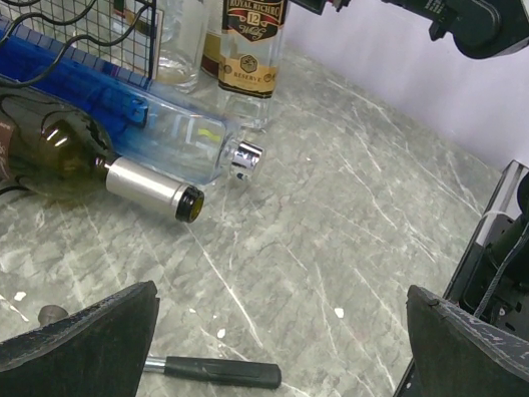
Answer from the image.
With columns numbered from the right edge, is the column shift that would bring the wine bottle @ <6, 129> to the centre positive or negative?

Negative.

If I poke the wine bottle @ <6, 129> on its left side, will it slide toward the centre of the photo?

Yes.

